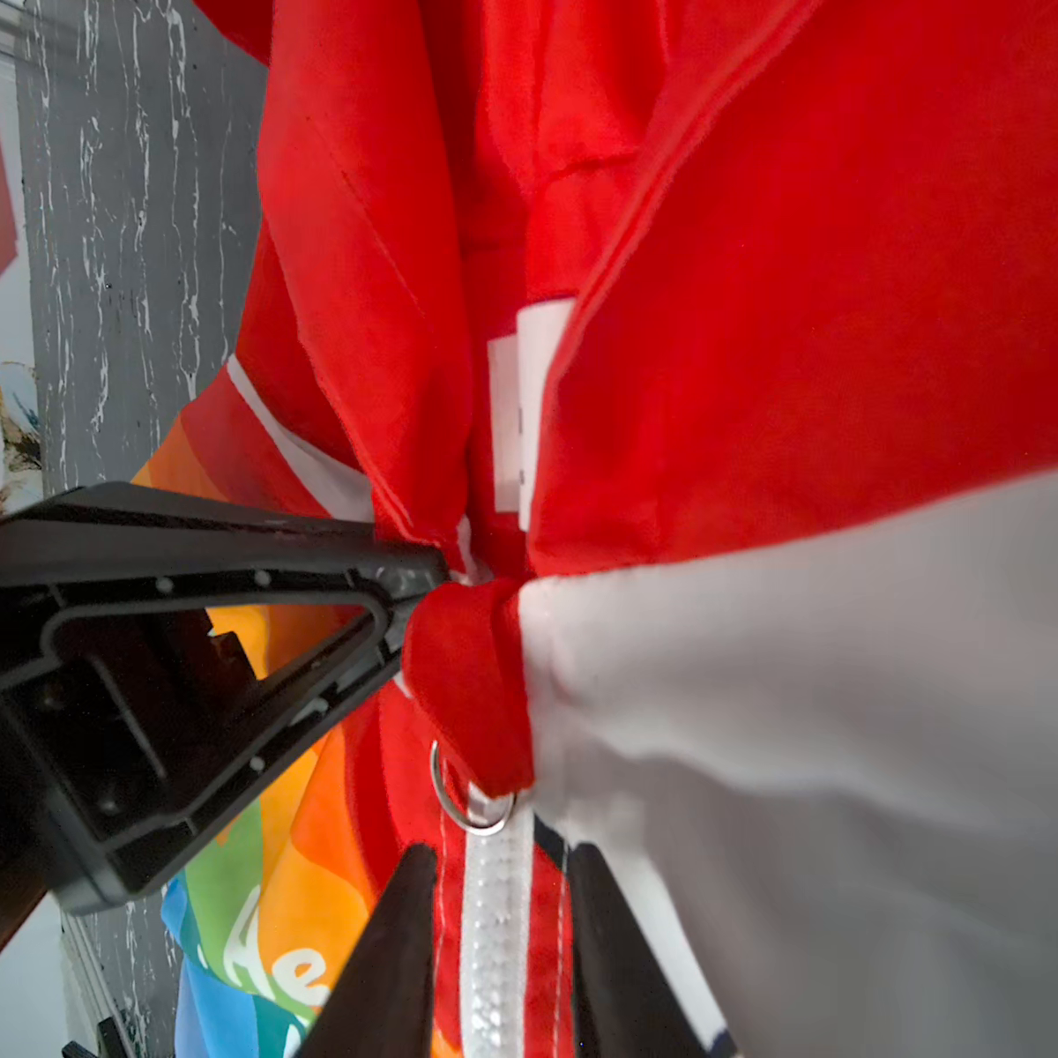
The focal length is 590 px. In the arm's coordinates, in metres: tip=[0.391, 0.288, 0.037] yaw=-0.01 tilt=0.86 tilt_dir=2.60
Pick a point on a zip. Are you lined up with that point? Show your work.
Zip: pixel (493, 935)
Spot straight below the gripper: (513, 870)
Offset right in the image ~ -0.004 m
Offset up in the image ~ -0.012 m
Image right, in the arm's axes = (cos(yaw), sin(yaw)) = (cos(-0.01), sin(-0.01)) = (1.000, -0.010)
Image up, in the arm's axes = (-sin(yaw), cos(yaw)) = (0.010, 1.000)
Move = offset right * image right + offset up * image up = -0.004 * (1.000, -0.010) + (-0.012) * (0.010, 1.000) = (-0.004, -0.012) m
Target = tip + move = (0.391, 0.288) + (-0.004, -0.012) = (0.387, 0.276) m
Length of the move = sqrt((-0.004)**2 + (-0.012)**2) = 0.013 m
Lined up (within 0.02 m)? 0.013 < 0.02, so yes
